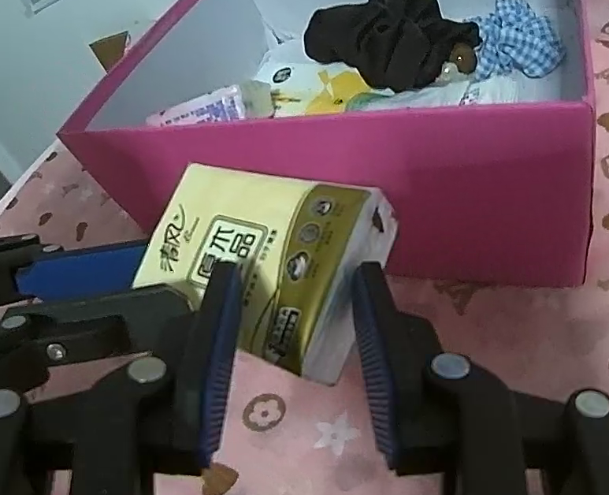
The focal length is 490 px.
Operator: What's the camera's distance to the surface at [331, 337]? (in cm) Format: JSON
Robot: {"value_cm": 13}
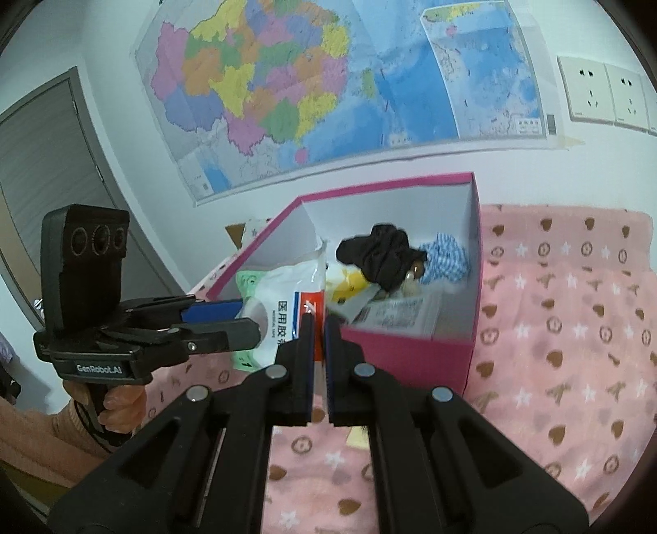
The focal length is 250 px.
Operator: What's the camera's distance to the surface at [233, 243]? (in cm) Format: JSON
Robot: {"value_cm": 79}
